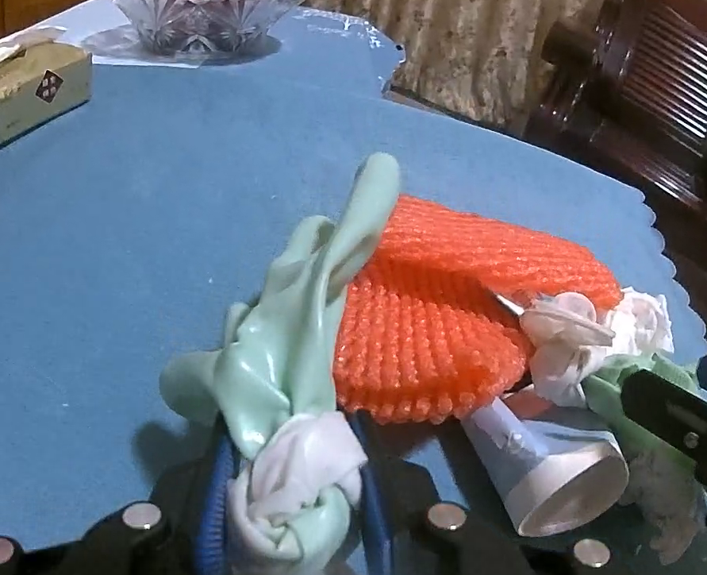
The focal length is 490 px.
Q1. Does the surface at column 115, row 140 fall at a range of less than 9 inches from the camera?
A1. No

Q2. Do you see a tissue box anywhere?
A2. Yes

Q3. Point to a paper cup, then give the depth in inches.
A3. column 553, row 462, 6.1 inches

Q4. Is there a pale green rubber glove in view?
A4. Yes

Q5. How far into the scene is the surface at column 489, row 311, counting from the camera, in inches?
A5. That's 8.3 inches.

